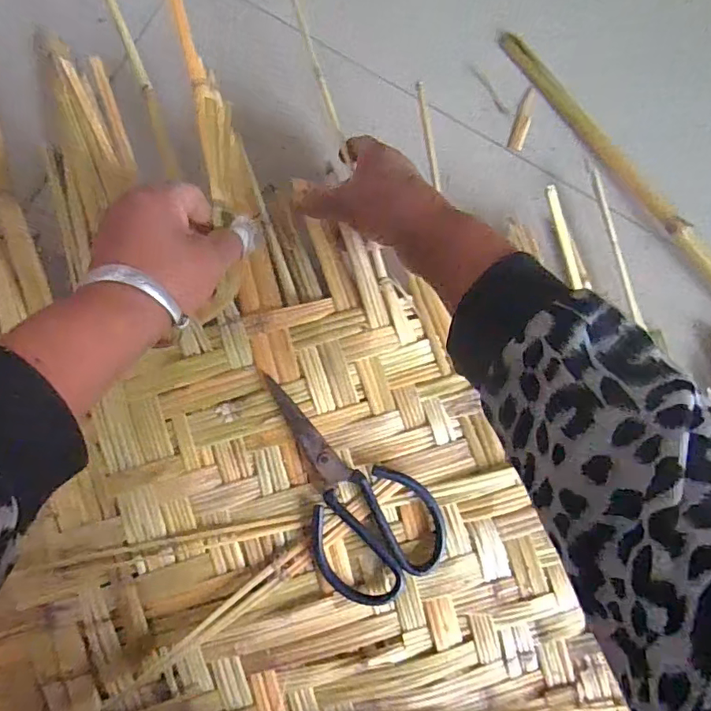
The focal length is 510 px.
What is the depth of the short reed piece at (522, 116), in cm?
46.4
